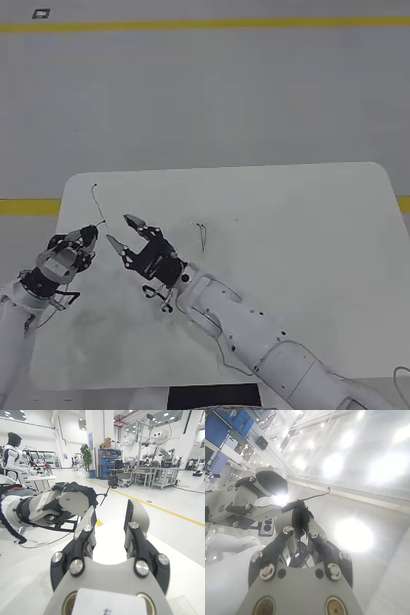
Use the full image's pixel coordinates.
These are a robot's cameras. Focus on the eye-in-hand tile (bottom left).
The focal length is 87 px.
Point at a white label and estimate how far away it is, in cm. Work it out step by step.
Pixel: (110, 602)
Edges: (75, 601), (145, 601)
Apparent size = 145 - 75 = 70 px
Actual size ≈ 3.5 cm
Depth = focal length × actual size / apparent size = 87 × 3.5 / 70 = 4.3 cm
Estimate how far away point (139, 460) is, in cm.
425.8
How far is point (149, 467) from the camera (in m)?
3.70
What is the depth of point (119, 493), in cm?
302.7
